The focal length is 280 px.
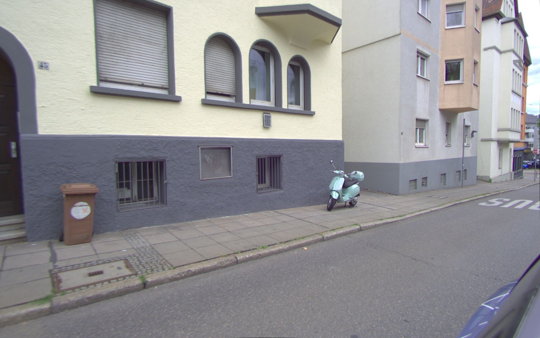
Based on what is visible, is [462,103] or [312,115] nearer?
[312,115]

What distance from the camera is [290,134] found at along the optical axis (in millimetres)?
8186

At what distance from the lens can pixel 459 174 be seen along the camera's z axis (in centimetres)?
1785

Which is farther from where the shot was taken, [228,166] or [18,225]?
[228,166]

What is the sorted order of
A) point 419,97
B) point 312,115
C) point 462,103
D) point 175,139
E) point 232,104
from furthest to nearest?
1. point 462,103
2. point 419,97
3. point 312,115
4. point 232,104
5. point 175,139

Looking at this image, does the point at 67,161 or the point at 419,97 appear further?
the point at 419,97

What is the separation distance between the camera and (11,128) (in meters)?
4.68

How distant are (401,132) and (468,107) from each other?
6.73 m

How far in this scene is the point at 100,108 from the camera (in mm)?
5058

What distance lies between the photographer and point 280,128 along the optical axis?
7932 mm

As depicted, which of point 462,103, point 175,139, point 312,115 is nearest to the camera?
point 175,139

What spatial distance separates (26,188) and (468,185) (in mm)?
22257

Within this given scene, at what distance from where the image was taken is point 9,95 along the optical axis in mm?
4635

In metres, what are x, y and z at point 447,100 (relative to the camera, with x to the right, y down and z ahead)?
(9.85, -3.40, 15.19)

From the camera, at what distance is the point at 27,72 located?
437cm

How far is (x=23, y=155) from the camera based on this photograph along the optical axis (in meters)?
4.35

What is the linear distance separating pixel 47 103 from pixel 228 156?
356cm

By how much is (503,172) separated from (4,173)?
34962 mm

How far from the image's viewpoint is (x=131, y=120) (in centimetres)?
542

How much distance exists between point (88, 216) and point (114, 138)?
1.43m

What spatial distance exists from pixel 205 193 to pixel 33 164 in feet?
10.1

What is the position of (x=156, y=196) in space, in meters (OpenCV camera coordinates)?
(-2.46, 0.66, 6.26)

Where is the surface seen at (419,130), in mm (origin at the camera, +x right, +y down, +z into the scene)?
(7750, -1716, 14120)
